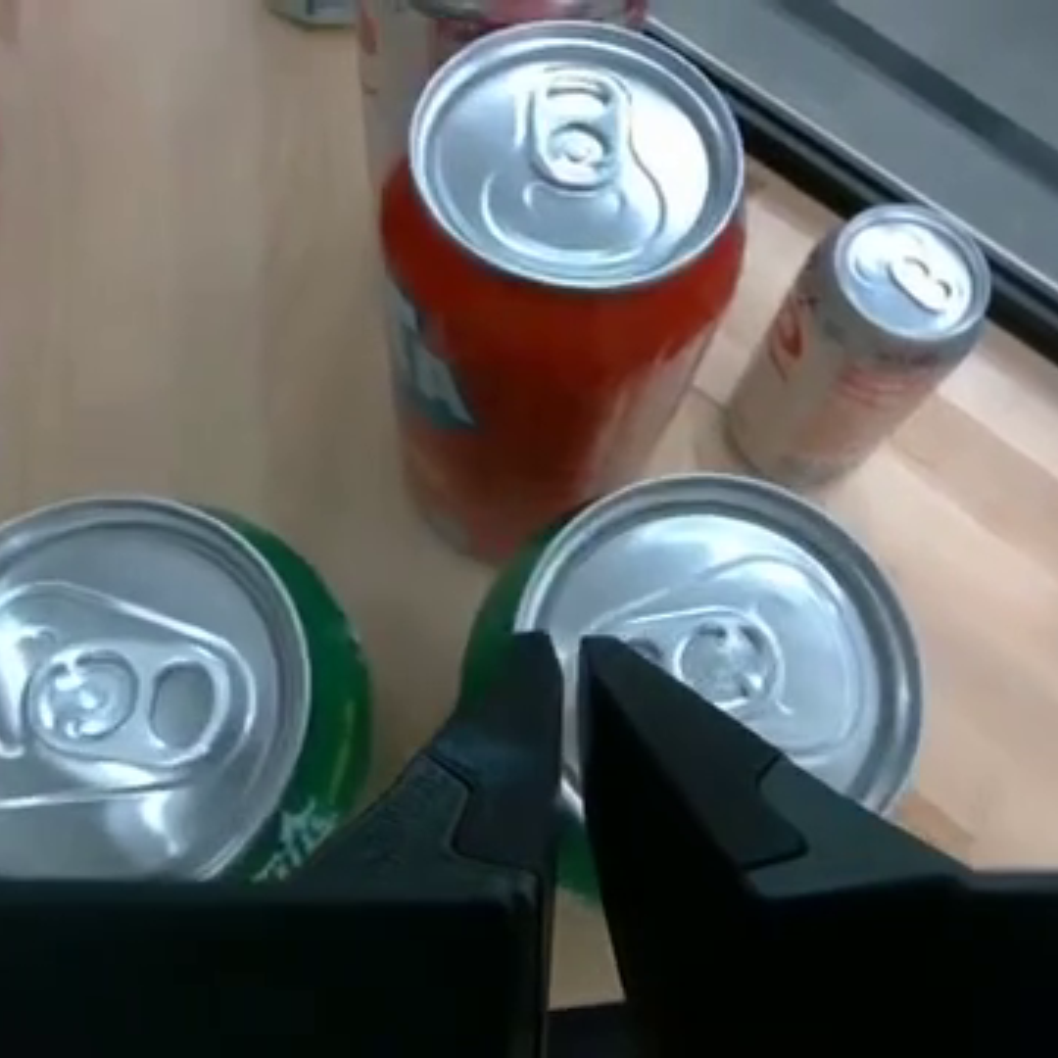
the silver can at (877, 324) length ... 12.2 cm
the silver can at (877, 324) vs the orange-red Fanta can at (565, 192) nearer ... The orange-red Fanta can
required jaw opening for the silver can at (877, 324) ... 6.3 cm
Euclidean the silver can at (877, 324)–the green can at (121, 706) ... 28.0 cm
